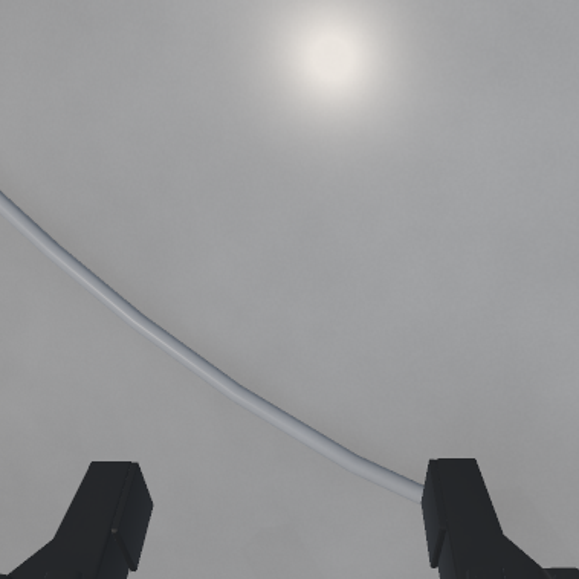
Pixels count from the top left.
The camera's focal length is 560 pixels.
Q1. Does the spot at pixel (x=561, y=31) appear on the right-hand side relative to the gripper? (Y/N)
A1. Y.

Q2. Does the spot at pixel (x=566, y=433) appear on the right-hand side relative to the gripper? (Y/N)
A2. Y.

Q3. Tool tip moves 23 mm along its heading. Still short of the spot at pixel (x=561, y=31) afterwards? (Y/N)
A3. Y.

